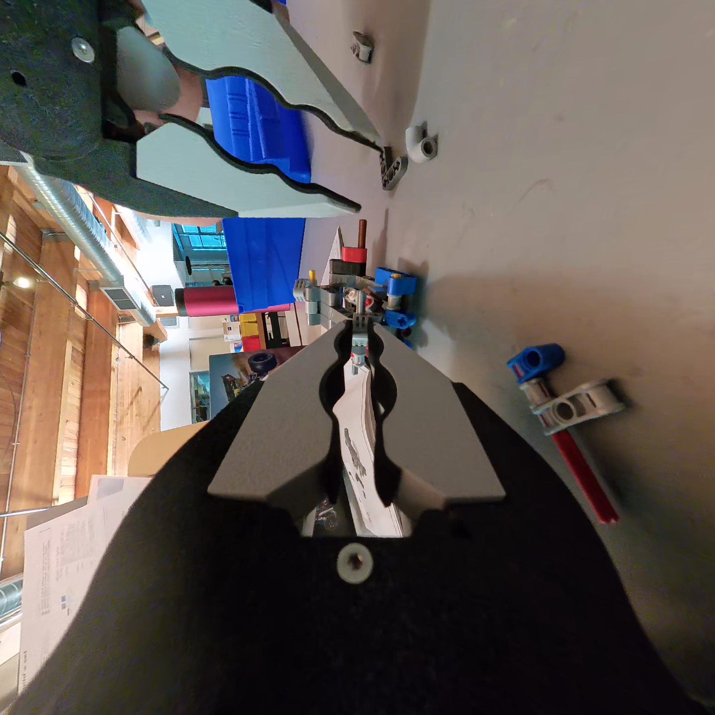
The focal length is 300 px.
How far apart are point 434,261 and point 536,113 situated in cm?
6.2

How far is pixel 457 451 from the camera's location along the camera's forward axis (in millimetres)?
74

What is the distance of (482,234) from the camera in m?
0.111

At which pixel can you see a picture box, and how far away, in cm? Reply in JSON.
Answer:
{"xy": [240, 375], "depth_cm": 39.5}

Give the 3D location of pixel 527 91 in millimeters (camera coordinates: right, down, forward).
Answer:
(50, -78, 88)

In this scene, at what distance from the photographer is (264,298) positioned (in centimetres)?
52.8

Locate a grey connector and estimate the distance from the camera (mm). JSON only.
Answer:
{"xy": [359, 340], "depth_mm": 147}

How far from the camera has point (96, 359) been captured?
190.72 inches

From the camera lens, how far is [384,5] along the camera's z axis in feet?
0.508

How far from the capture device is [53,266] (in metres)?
4.074

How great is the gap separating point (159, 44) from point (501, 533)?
0.202 m

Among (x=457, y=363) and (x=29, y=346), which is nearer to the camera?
(x=457, y=363)

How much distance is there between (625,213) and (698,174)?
0.012 m

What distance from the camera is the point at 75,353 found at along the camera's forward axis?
4466mm

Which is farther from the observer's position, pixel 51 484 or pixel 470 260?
pixel 51 484

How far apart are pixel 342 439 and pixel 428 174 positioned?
9.26 inches

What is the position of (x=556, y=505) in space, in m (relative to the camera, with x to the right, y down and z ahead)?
(0.042, 0.031, 0.063)

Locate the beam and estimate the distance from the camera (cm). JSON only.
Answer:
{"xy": [393, 170], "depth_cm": 16.1}

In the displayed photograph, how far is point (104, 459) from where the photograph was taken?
4452 mm

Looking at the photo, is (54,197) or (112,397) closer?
(54,197)

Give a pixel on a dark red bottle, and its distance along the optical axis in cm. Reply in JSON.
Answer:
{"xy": [209, 301], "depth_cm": 59.5}
